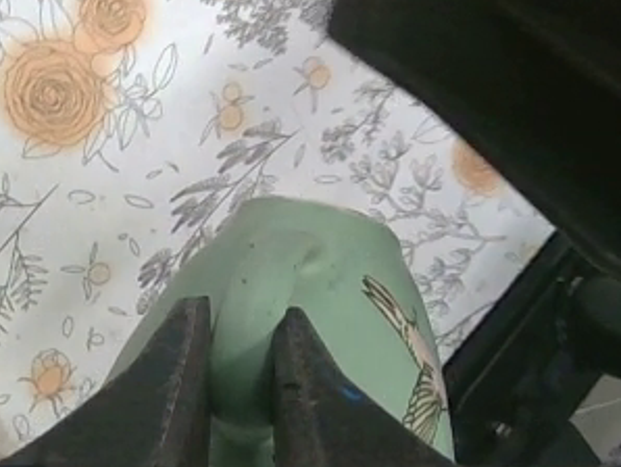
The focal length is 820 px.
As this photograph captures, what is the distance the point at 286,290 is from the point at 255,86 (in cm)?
23.5

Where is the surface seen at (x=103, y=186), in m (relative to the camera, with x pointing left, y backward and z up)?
(0.087, -0.339, 0.020)

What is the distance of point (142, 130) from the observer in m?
0.344

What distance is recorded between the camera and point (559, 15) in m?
0.137

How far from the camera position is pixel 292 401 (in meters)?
0.096

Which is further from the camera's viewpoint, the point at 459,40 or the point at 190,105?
the point at 190,105

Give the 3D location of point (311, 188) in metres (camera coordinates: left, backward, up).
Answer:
(0.000, -0.385, 0.021)

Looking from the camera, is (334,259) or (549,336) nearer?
(334,259)

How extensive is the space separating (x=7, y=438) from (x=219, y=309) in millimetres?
235

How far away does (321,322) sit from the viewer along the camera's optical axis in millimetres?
147

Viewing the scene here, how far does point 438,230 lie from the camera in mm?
423

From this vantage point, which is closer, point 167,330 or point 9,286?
point 167,330

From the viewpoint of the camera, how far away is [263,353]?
13.1cm

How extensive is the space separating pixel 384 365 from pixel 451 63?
57 millimetres

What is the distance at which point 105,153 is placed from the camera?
1.108 feet

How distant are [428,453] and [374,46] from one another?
0.096 meters

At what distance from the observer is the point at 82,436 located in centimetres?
8.3

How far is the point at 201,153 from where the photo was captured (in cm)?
35.8

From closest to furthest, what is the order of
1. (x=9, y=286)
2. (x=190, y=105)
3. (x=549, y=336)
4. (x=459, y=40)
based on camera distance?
(x=459, y=40) < (x=9, y=286) < (x=190, y=105) < (x=549, y=336)

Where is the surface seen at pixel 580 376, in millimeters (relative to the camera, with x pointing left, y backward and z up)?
(-151, -471, -80)

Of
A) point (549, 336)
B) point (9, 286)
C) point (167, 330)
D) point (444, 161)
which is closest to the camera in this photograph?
point (167, 330)

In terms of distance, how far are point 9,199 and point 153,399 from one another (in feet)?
0.826

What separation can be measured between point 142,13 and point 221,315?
23.4 centimetres
